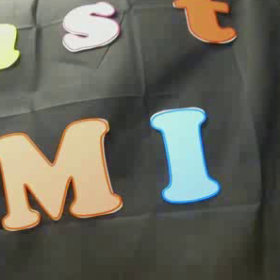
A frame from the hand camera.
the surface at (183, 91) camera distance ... 93.8 cm
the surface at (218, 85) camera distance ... 95.0 cm
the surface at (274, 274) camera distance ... 77.9 cm
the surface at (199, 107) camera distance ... 92.4 cm
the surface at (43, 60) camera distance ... 95.5 cm
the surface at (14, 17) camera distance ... 101.0 cm
